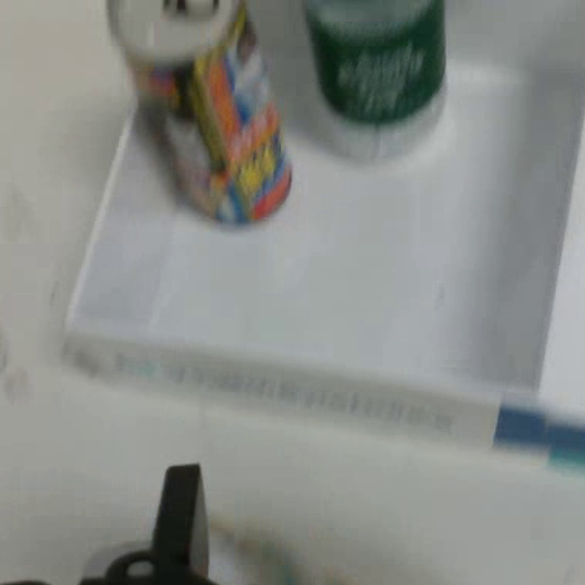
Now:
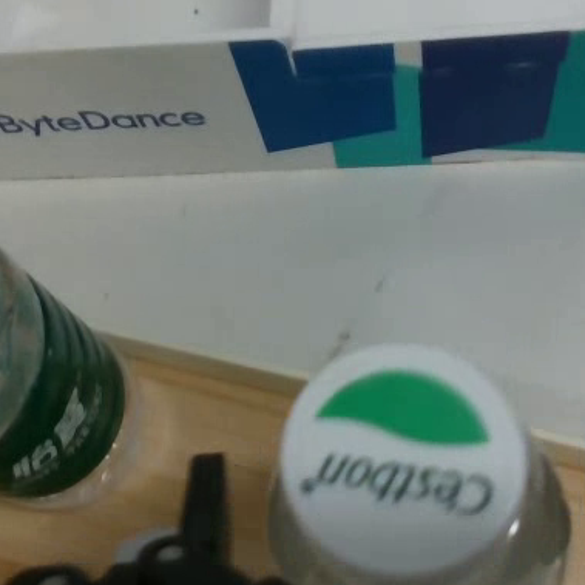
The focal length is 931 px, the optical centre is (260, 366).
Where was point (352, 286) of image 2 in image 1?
[550, 574]
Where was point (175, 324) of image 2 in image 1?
[391, 573]
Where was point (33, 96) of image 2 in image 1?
[320, 388]
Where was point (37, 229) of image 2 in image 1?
[283, 461]
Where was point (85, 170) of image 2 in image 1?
[332, 422]
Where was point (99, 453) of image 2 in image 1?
out of view
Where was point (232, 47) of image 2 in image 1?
[502, 409]
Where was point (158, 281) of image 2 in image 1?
[380, 531]
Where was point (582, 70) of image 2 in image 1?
out of view
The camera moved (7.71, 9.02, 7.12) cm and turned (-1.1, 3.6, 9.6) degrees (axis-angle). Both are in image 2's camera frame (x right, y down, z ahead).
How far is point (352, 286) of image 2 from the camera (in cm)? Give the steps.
Same point in image 1: (550, 574)
Lens distortion: small
Without the rotation = (550, 574) rotated by (1.1, -3.6, -9.6) degrees = (515, 507)
Disparity in y = 507 - 286 = 221 px
Pixels from centre = 507 - 366 = 141 px
Depth = (focal length * move down - pixels from centre * move ahead) / disparity = (931 * 9.02 - 141 * 7.12) / 221 = (8397.62 - 1003.92) / 221 = 7393.7 / 221 = 33.5 cm
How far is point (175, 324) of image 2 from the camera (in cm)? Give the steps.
Same point in image 1: (391, 573)
Lens distortion: small
Without the rotation = (391, 573) rotated by (1.1, -3.6, -9.6) degrees = (362, 533)
Disparity in y = 533 - 324 = 209 px
Pixels from centre = 533 - 366 = 167 px
Depth = (focal length * move down - pixels from centre * move ahead) / disparity = (931 * 9.02 - 167 * 7.12) / 209 = (8397.62 - 1189.04) / 209 = 7208.58 / 209 = 34.5 cm
